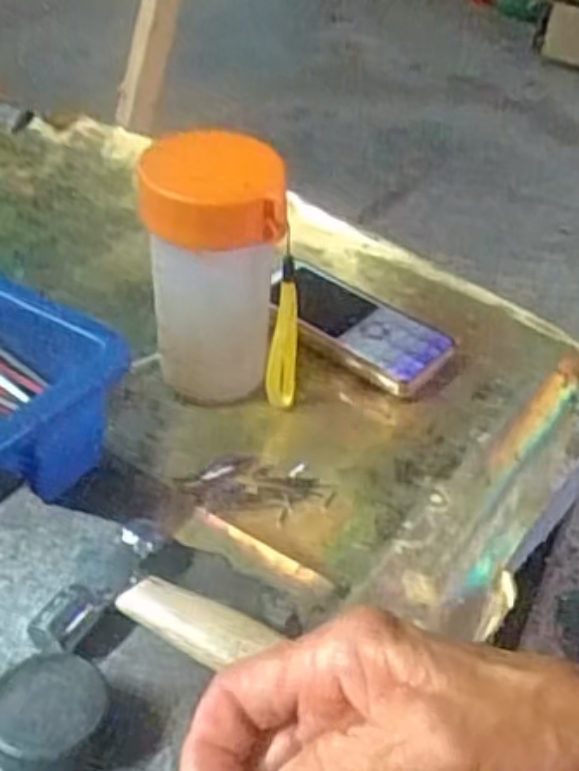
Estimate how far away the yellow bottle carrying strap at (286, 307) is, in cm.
49.7
